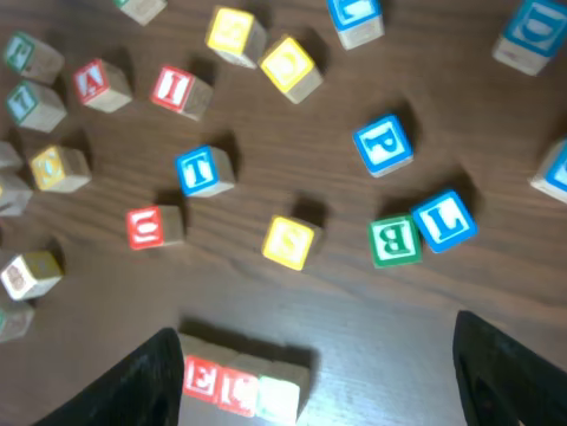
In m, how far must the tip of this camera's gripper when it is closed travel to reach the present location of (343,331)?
0.201

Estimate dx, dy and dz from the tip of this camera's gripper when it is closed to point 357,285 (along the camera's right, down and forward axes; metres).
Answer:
(0.050, 0.019, 0.186)

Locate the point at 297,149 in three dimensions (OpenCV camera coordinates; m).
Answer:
(0.011, -0.049, 0.297)

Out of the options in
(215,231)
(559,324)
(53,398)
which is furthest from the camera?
(53,398)

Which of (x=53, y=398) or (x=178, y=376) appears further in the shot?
(x=53, y=398)

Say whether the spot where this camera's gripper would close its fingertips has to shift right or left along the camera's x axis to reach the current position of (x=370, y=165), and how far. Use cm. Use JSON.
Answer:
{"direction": "right", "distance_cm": 5.2}

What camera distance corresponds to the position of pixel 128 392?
0.070 meters

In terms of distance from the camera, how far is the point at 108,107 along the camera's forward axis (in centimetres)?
34.5

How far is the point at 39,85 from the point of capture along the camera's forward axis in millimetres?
382

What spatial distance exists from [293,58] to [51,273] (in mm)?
291

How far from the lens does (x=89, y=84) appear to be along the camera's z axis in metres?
0.327

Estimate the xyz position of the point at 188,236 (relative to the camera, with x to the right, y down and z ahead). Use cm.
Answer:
(-7.9, 1.9, 32.8)

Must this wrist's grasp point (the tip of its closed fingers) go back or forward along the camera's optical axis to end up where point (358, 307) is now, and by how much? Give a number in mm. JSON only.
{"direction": "forward", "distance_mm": 186}

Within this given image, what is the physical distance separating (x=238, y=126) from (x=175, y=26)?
0.357 ft

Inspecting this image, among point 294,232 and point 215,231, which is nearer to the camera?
point 294,232

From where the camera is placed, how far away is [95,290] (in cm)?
36.0

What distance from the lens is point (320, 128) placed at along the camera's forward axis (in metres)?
0.291

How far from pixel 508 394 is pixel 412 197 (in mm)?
213

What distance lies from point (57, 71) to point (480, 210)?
0.395 metres

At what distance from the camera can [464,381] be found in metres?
0.086

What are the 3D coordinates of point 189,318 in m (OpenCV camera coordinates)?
(-0.078, 0.089, 0.327)

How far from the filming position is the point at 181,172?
11.67 inches

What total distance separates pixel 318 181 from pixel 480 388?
0.221 metres

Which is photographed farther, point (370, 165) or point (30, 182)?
point (30, 182)

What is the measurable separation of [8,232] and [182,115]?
0.733 ft

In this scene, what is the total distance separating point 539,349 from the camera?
0.241 metres

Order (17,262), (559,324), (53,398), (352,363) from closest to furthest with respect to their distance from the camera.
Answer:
(559,324), (352,363), (17,262), (53,398)
